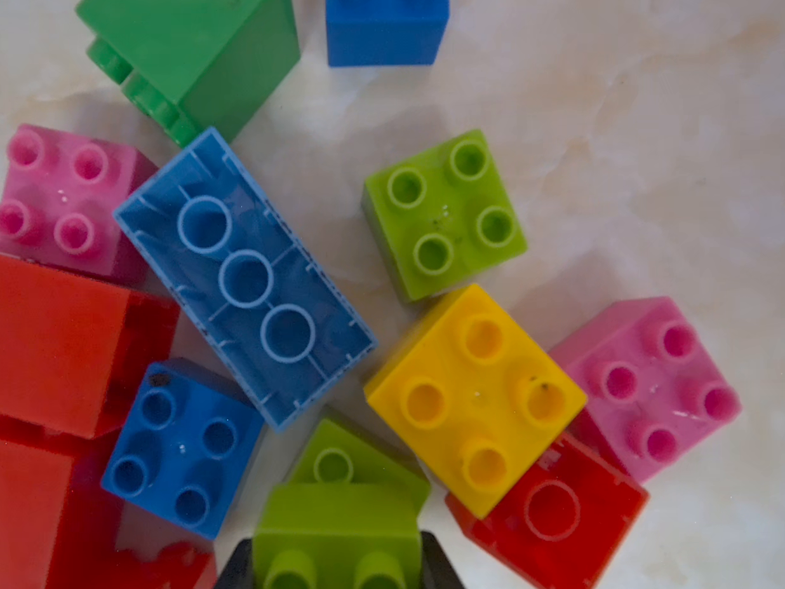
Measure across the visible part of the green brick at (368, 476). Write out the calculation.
True size ≈ 3.4 cm
Edges: (307, 444), (423, 504)
Size in pixels = √((423 − 307)² + (504 − 444)²) = 131 px
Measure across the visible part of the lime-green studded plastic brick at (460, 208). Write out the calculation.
True size ≈ 3.3 cm
Edges: (379, 244), (504, 189)
Size in pixels = √((504 − 379)² + (244 − 189)²) = 137 px
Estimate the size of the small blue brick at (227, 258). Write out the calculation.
True size ≈ 6.3 cm
Edges: (160, 170), (328, 388)
Size in pixels = √((328 − 160)² + (388 − 170)²) = 275 px
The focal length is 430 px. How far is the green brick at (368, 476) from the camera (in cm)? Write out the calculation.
Depth = focal length × true size / size in pixels = 430 × 3.4 / 131 = 11.2 cm
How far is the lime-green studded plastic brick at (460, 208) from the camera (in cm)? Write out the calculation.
Depth = focal length × true size / size in pixels = 430 × 3.3 / 137 = 10.4 cm
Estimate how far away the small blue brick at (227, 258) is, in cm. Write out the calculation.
Depth = focal length × true size / size in pixels = 430 × 6.3 / 275 = 9.9 cm
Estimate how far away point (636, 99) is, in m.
0.124
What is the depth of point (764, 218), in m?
0.123
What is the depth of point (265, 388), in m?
0.105
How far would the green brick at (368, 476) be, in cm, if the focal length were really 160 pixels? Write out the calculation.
Depth = focal length × true size / size in pixels = 160 × 3.4 / 131 = 4.2 cm
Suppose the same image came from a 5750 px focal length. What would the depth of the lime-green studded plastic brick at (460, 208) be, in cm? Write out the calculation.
Depth = focal length × true size / size in pixels = 5750 × 3.3 / 137 = 138.5 cm
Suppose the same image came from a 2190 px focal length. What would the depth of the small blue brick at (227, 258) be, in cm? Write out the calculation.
Depth = focal length × true size / size in pixels = 2190 × 6.3 / 275 = 50.2 cm
